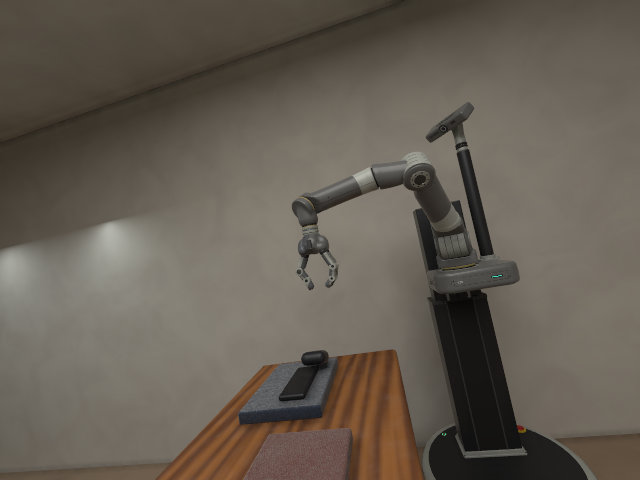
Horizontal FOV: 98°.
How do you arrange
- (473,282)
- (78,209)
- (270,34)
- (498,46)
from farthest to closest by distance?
1. (78,209)
2. (270,34)
3. (498,46)
4. (473,282)

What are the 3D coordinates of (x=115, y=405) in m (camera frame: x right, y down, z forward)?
(-1.519, 1.229, 2.061)

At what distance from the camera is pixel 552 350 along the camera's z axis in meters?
1.53

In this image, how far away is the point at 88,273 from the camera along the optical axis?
214.8 centimetres

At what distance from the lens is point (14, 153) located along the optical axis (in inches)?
91.97

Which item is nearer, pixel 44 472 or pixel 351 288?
pixel 351 288

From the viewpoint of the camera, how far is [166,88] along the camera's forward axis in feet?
6.78

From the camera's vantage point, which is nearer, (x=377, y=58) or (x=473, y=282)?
(x=473, y=282)

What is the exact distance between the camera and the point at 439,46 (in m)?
1.70

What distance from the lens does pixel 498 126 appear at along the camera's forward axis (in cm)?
162.0

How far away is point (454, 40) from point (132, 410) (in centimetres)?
331.0

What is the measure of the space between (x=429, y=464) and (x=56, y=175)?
3165 mm

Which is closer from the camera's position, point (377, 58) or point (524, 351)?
point (524, 351)

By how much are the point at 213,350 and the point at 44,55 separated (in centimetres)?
208.6

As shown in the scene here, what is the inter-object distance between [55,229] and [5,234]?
526 mm

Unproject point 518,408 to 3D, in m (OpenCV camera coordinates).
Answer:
(1.110, 0.942, 1.552)

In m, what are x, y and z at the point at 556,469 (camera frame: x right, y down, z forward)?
(0.885, 0.859, 1.038)

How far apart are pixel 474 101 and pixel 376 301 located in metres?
1.33

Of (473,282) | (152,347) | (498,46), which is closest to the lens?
(473,282)

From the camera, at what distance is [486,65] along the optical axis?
1.64m

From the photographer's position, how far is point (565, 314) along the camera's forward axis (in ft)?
5.00

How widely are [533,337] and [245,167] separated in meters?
2.04

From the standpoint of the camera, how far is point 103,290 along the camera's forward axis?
2.12 metres
